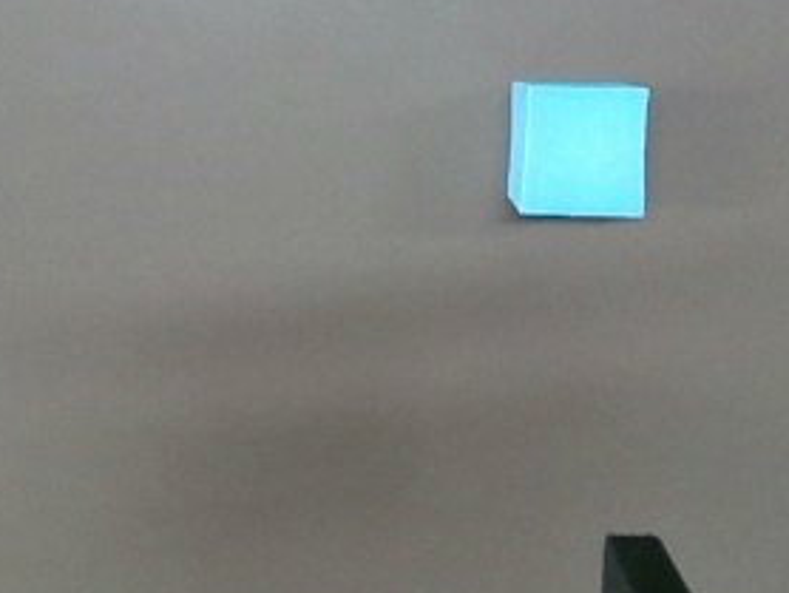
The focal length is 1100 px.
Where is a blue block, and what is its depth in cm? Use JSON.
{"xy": [580, 151], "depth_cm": 53.4}
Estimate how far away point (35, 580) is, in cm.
60.9
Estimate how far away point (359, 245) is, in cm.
58.4
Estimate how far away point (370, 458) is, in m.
0.595
